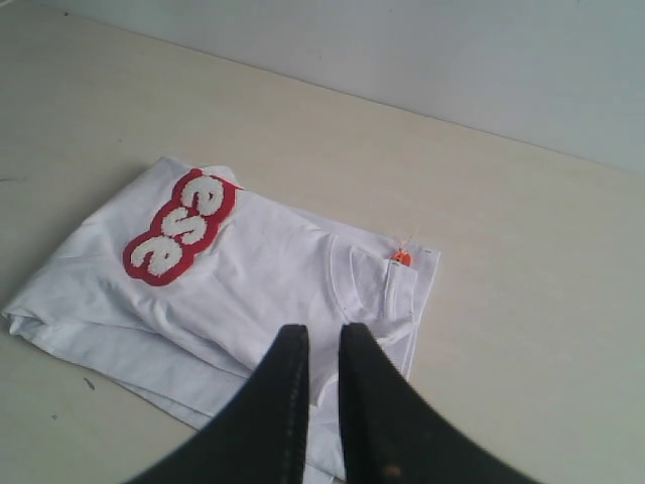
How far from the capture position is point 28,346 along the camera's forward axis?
16.57 inches

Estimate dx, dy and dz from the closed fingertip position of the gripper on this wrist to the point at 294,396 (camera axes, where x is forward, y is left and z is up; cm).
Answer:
(-3.6, 0.6, 0.4)

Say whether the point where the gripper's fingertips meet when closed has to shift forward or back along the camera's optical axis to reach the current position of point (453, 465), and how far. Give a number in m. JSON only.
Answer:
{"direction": "back", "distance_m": 0.056}

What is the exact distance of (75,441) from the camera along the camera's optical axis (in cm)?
37.0

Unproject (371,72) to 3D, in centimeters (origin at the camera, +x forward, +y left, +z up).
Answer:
(64.6, -6.6, 19.6)

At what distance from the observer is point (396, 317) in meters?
0.42

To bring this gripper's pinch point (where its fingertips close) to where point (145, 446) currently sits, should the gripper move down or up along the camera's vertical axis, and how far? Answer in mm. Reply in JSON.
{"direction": "down", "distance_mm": 130}

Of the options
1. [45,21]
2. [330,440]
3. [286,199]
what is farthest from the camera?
[45,21]

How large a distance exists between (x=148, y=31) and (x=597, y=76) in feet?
2.06

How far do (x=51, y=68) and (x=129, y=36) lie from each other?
128mm

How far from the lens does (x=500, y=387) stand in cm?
40.0

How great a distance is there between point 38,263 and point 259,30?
40.6 cm

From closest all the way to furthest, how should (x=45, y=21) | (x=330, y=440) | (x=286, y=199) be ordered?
(x=330, y=440) < (x=286, y=199) < (x=45, y=21)

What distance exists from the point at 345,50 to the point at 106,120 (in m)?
0.32

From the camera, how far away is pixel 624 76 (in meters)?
0.51

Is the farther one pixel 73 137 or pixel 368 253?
pixel 73 137

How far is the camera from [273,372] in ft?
0.30

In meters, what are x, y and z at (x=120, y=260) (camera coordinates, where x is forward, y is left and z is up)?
(0.460, 0.184, -0.034)

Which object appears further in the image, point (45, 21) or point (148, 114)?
point (45, 21)

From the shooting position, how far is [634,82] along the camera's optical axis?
508 millimetres

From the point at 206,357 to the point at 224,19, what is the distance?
0.49 metres

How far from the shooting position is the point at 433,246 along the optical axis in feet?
1.65

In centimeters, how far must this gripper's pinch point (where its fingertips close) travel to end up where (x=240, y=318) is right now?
30.7

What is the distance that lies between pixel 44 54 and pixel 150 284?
1.633 ft

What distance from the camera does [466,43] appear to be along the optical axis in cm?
55.8

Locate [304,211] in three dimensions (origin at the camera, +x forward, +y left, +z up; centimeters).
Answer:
(52.8, 1.7, 1.3)

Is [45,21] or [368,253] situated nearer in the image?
[368,253]
